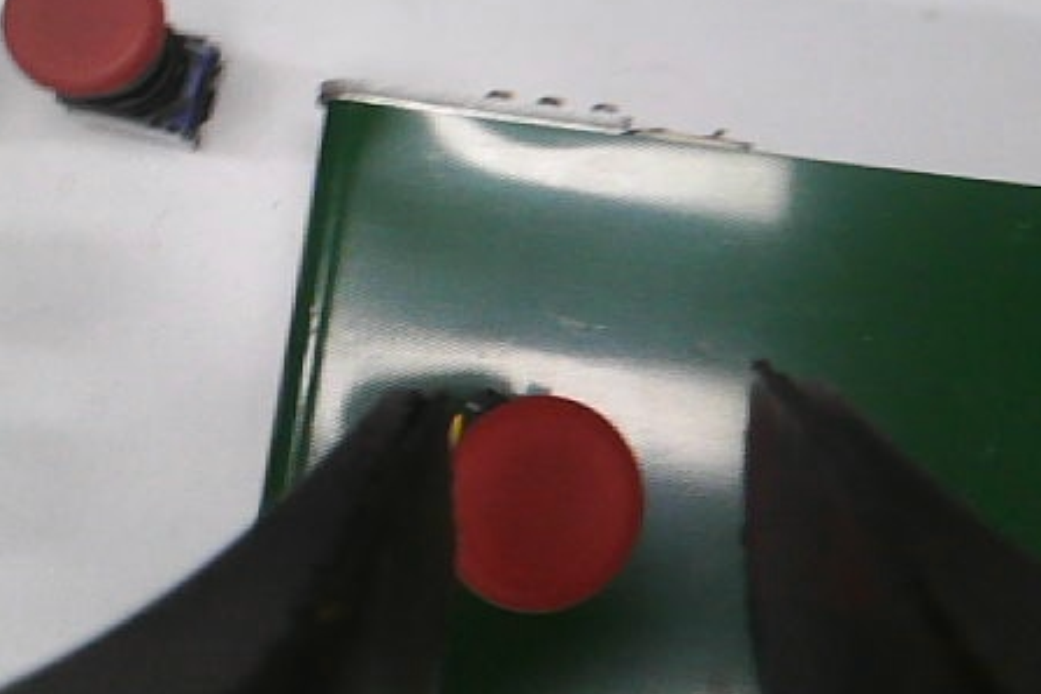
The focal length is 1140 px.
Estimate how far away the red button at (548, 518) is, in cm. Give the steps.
Actual span ~ 4.1 cm
Edges: (548, 397), (548, 611)
Apparent span = 611 - 397 = 214 px
Depth = focal length * actual span / apparent span = 1140 * 4.1 / 214 = 21.8 cm
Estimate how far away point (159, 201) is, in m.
0.345
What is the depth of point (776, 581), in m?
0.112
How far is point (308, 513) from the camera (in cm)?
9.3
